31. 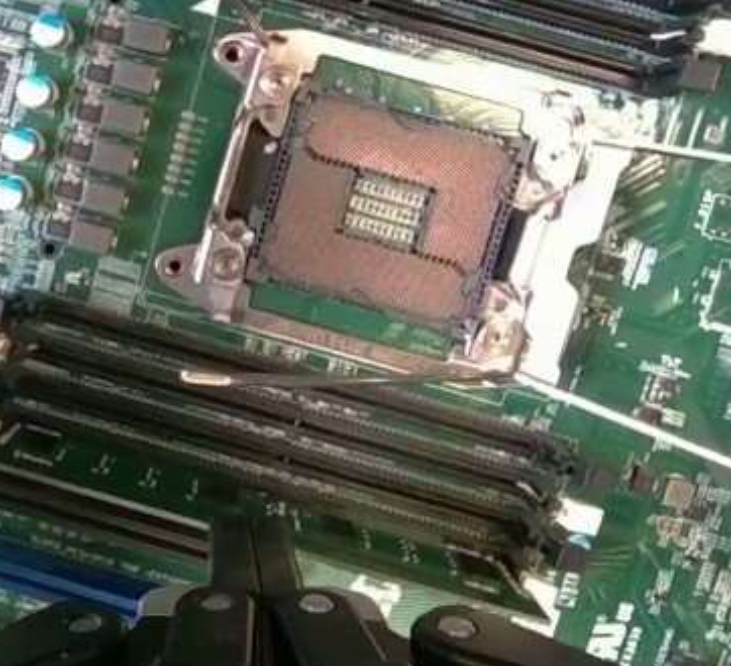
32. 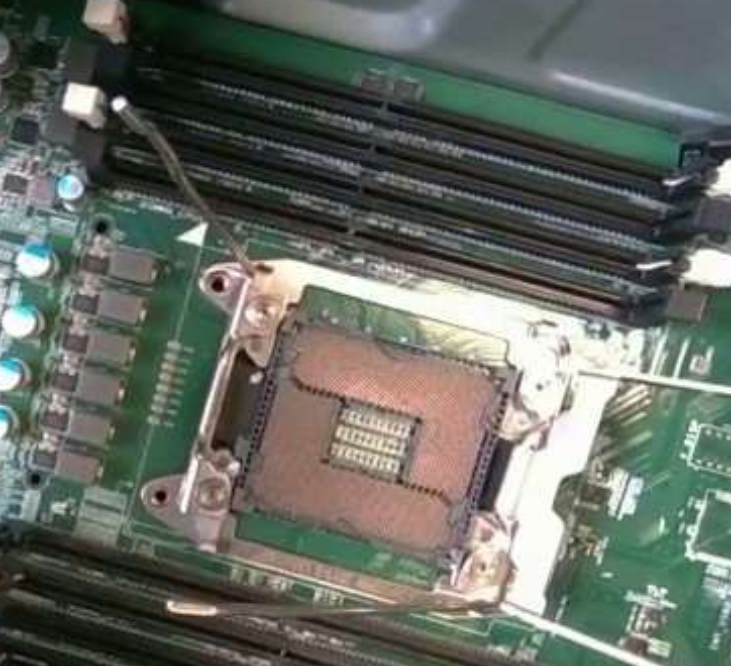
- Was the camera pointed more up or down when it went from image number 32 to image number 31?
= down
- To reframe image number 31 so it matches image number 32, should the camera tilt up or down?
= up
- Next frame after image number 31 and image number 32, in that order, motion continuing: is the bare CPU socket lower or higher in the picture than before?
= lower
